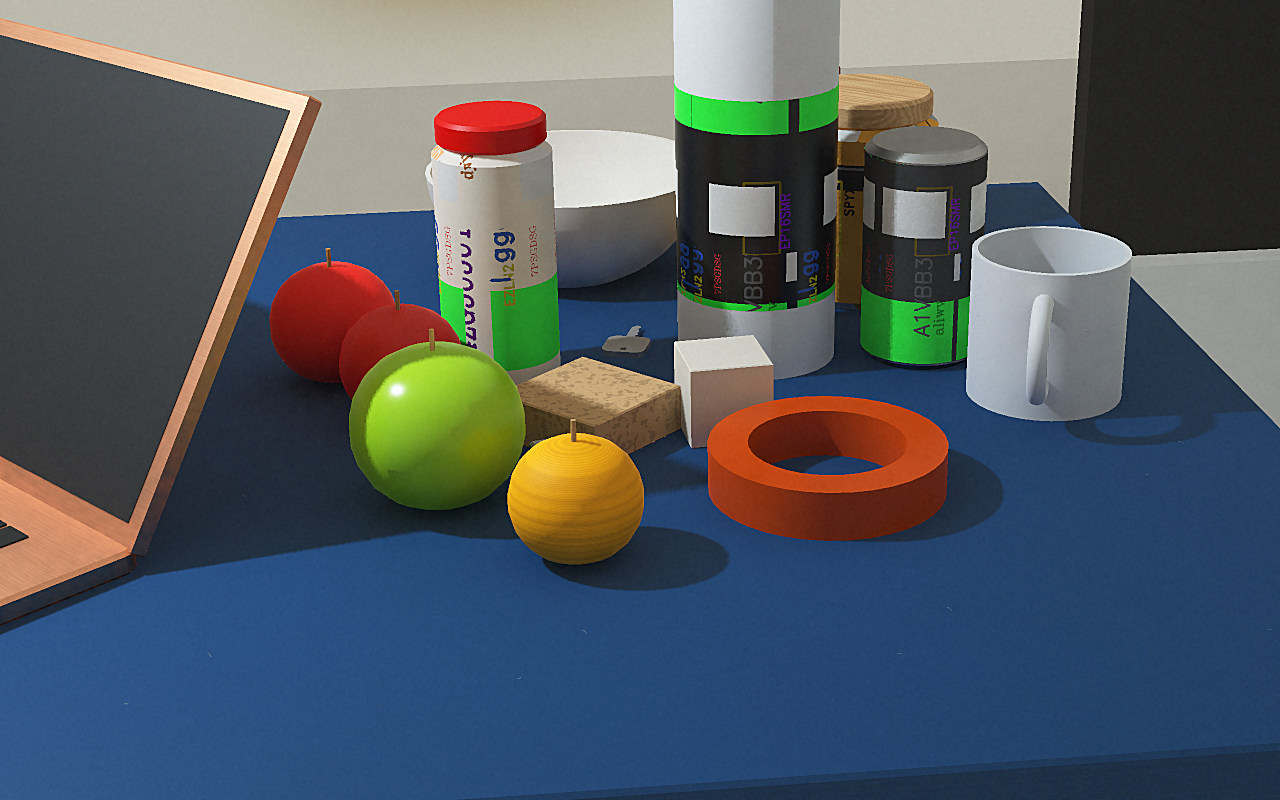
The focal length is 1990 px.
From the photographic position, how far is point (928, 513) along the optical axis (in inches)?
36.37

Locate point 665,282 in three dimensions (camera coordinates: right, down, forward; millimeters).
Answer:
(16, -73, 1240)

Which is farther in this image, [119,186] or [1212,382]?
[1212,382]

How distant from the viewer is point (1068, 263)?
1072mm

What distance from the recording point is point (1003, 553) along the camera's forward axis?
0.891m

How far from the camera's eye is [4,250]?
3.302 feet

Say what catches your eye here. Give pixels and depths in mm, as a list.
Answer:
- jar (498,233): 1030 mm
- box (600,404): 996 mm

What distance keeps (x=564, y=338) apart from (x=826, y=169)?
0.627 ft

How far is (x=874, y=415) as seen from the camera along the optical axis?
3.207ft

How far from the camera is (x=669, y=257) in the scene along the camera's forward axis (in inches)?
50.59

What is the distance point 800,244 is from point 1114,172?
2.921 metres

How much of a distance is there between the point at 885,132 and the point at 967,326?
0.378 ft

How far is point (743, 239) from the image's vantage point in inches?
41.61

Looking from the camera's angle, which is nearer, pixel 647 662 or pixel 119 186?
pixel 647 662

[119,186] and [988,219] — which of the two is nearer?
[119,186]

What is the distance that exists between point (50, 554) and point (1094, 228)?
3236 mm

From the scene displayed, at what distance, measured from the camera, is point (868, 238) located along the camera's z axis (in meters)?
1.086

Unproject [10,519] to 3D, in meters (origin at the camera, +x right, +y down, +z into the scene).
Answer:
(-0.289, 0.055, 0.917)
